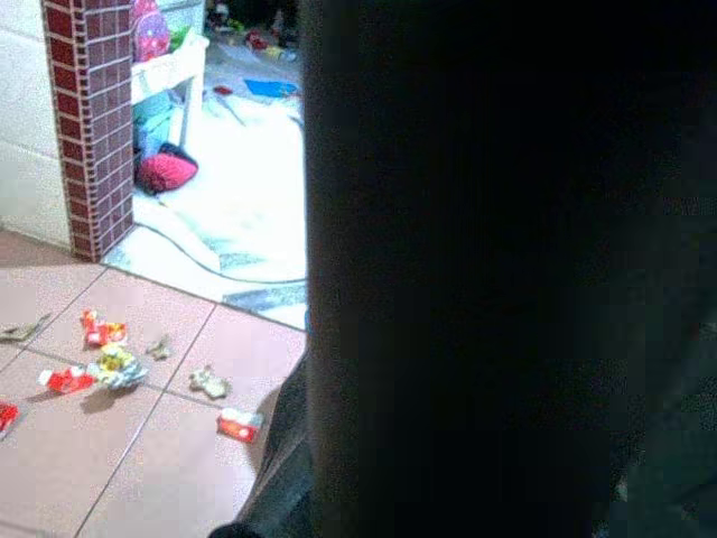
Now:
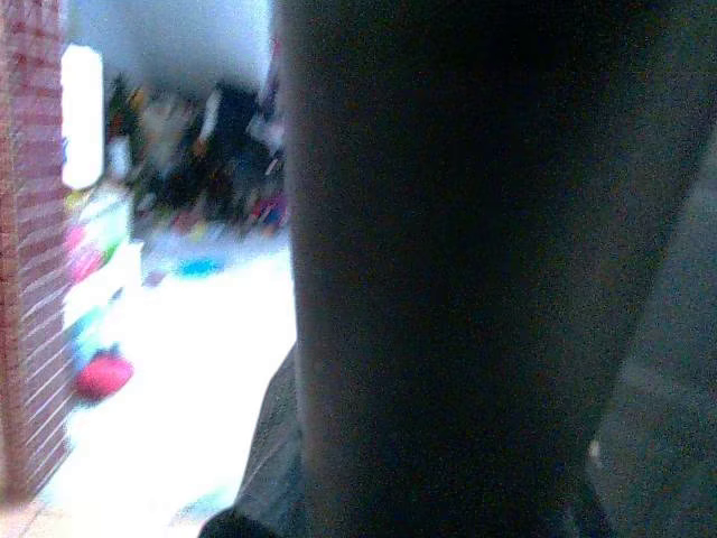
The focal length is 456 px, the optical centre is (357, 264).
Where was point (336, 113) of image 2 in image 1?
moved
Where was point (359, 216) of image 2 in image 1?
moved
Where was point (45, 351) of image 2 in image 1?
[112, 118]
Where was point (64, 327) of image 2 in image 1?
[132, 101]
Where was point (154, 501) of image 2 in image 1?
[204, 286]
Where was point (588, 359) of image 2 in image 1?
on the gripper
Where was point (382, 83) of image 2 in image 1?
moved
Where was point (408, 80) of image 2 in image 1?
moved
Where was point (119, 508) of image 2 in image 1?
[173, 284]
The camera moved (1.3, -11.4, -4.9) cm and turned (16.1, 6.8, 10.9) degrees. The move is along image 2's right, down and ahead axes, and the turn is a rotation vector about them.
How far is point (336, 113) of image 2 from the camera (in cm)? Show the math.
Match in image 1: it moved, so can't triangulate
Depth by eye ≈ 5.7 cm
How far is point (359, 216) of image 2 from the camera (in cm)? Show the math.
Match in image 1: it moved, so can't triangulate
Depth by eye ≈ 5.9 cm
